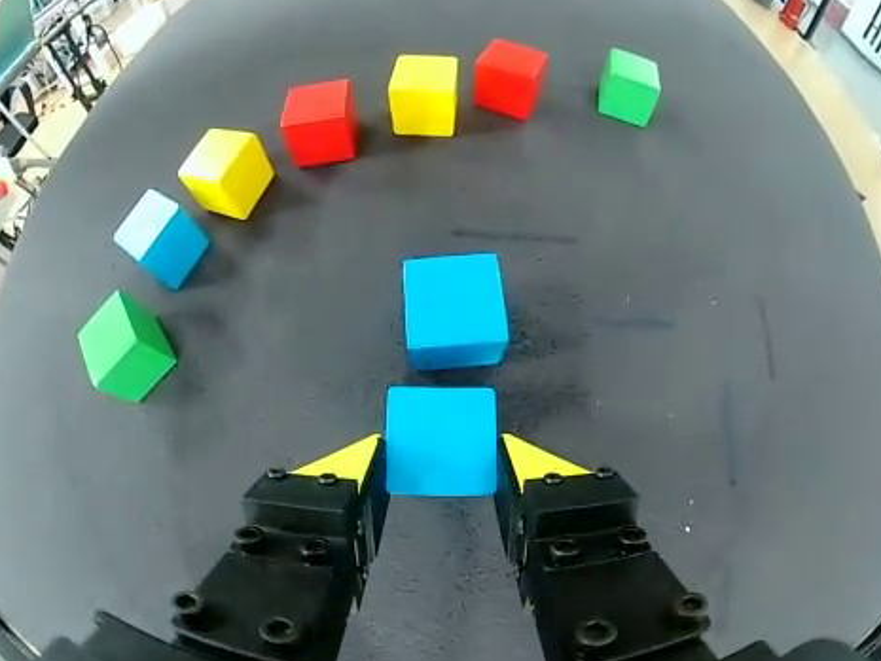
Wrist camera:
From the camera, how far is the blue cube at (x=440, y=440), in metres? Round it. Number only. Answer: 0.10
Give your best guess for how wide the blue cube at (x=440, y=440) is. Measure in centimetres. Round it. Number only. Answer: 3
